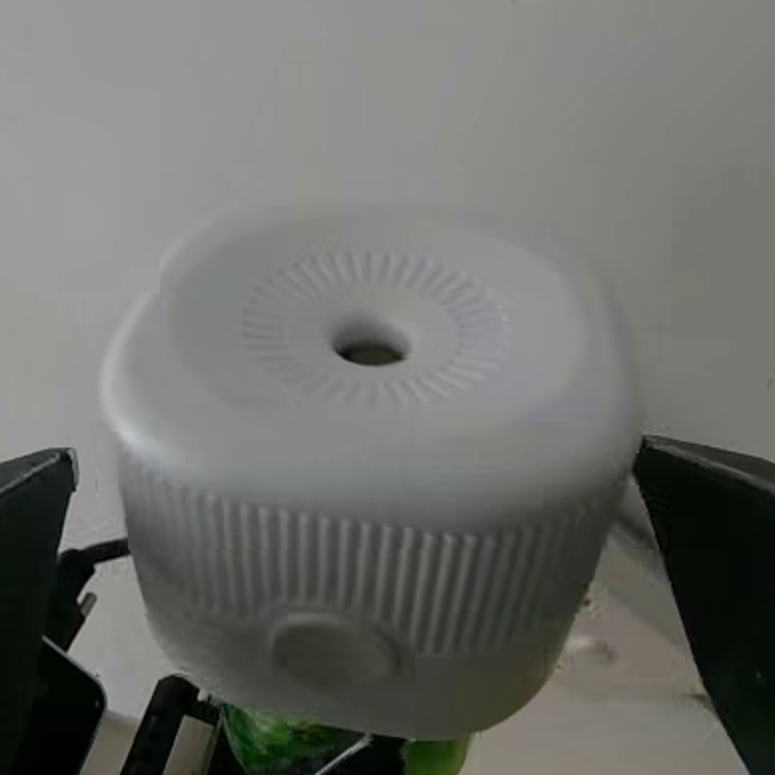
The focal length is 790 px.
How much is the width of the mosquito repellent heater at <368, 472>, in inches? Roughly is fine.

2

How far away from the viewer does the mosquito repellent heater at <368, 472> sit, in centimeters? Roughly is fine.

7

